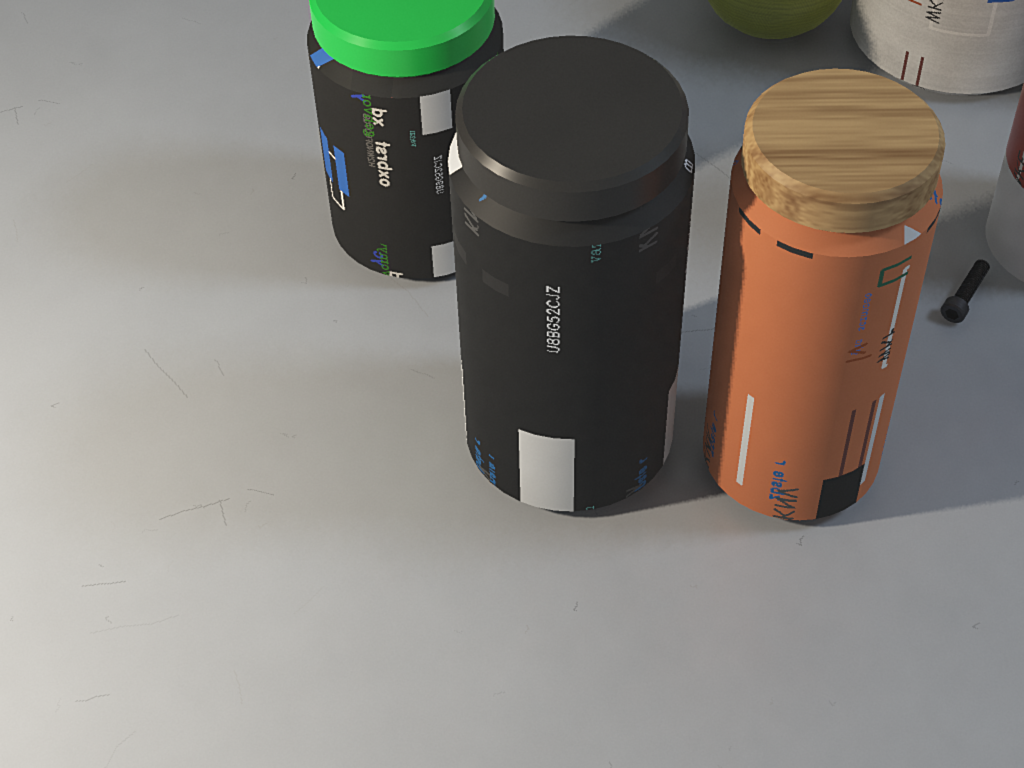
Of the jar seen at (x=819, y=288) and the spot at pixel (x=328, y=83), the one nearer the lens is the jar seen at (x=819, y=288).
In this image, the depth of the spot at pixel (x=380, y=269) is roughly 64.5 cm.
The distance between the camera and the bolt seen at (x=964, y=294) comes out to 63.3 cm.
From where the picture was taken, the spot at pixel (x=245, y=101) is about 72.0 cm away.
distance from the spot at pixel (x=345, y=405) to the spot at pixel (x=988, y=27) is roughly 29.4 cm
